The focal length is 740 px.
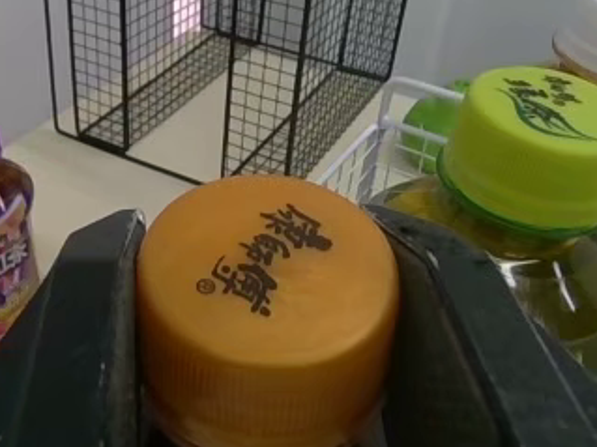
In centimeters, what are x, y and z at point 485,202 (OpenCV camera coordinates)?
(3.1, -0.4, 12.9)

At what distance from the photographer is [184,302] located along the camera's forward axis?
78 millimetres

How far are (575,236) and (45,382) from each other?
0.326 feet

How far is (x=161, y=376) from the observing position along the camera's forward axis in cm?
7.9

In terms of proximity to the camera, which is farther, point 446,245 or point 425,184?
point 425,184

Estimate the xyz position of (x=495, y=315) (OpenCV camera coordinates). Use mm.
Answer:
(18, 8, 74)

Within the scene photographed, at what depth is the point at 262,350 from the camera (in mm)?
74

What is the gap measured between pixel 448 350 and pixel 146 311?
0.100 feet

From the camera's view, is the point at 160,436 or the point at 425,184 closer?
the point at 160,436

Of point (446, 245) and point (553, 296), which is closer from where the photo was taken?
point (446, 245)

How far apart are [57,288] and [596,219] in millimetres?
91

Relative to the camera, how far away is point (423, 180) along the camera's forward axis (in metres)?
0.149

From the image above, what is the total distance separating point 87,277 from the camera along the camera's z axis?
0.247 ft

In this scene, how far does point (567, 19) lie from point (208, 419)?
0.511 feet

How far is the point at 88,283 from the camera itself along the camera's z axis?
74mm

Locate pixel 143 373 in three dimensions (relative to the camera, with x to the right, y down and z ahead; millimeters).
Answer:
(-17, 17, 82)

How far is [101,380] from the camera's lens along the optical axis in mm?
61

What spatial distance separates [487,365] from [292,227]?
2.7 cm

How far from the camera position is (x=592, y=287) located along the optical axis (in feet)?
0.483

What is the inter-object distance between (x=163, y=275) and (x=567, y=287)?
0.089 meters

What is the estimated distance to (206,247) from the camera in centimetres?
8.3
